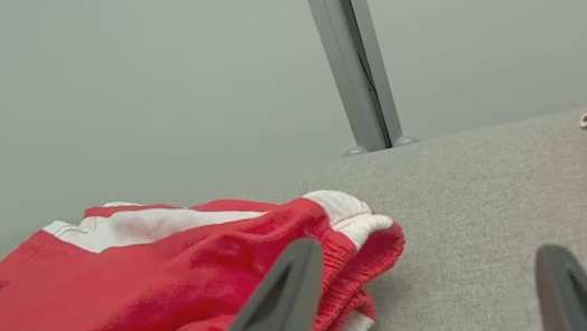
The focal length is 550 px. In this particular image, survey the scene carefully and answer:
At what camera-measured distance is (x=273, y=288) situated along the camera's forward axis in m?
0.10

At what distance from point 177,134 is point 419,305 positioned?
59.8 cm

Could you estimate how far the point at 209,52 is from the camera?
0.72 m

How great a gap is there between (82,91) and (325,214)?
633mm

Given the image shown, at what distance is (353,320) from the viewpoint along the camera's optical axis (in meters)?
0.23

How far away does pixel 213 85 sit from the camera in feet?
2.43

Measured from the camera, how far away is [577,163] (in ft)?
0.96

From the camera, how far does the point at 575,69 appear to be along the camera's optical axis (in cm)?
61.2

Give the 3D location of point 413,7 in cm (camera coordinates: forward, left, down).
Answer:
(63.3, -13.8, -18.3)

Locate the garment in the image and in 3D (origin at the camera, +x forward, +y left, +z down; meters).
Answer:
[159, 325], at (0.216, 0.049, 0.060)

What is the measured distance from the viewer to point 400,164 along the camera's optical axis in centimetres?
37.7

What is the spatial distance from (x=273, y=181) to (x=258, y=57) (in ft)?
1.01

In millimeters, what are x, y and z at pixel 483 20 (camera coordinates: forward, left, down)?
(618, -218, -171)

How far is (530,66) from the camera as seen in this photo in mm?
626
